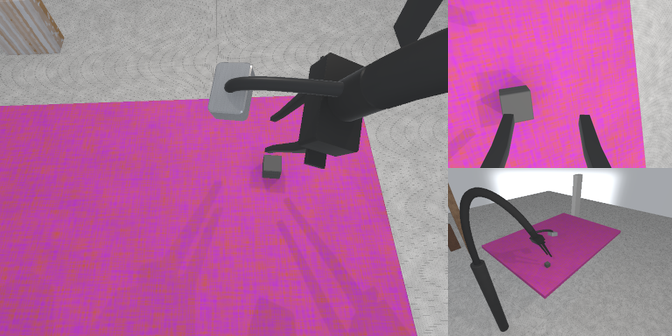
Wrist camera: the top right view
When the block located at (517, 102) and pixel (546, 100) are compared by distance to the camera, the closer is the block located at (517, 102).
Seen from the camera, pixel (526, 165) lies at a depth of 23.3 cm.
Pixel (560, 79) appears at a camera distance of 22.7 cm.
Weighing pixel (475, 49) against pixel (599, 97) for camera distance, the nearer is pixel (475, 49).
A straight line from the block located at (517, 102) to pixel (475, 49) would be 7.1 cm long.
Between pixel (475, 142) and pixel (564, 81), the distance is 12.3 cm.
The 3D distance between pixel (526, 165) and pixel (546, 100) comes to 8.5 cm.
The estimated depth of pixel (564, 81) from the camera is 22.9 cm.
